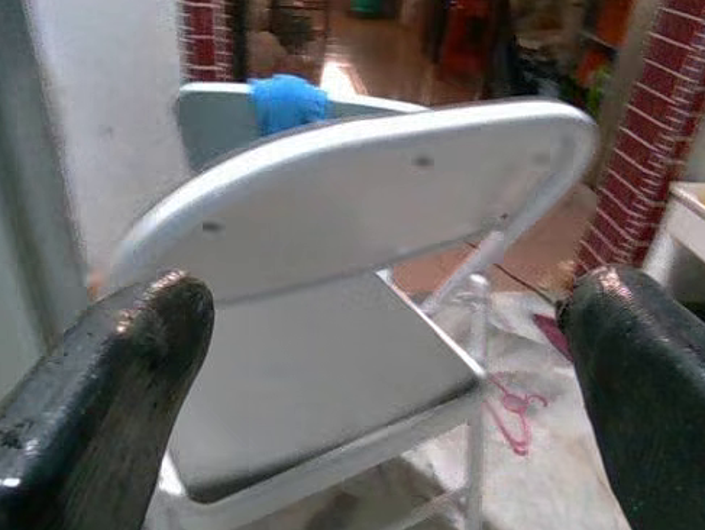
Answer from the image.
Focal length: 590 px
<question>The spot at (384, 509) vs the spot at (265, 160): how much deeper into the scene is the first (mm)? A rough figure will do.</question>
<answer>Roughly 629 mm farther from the camera.</answer>
<question>Check the photo: how much farther is the spot at (659, 45) than the spot at (324, 115) (mm)? A rough figure will do.</question>
<answer>by 422 mm</answer>
<question>How far off is the spot at (701, 225) from whoever took this picture (mm)? A rough figure will do.</question>
<answer>The spot at (701, 225) sits about 1151 mm away.</answer>
<question>What's the camera's distance to the spot at (210, 200) (mm)? A rough figure will do.</question>
<answer>It's 305 mm away.</answer>
<question>camera to the spot at (155, 78) distance pls
Report lengths in mm. A rough figure will do.</question>
<answer>Depth: 1032 mm.</answer>
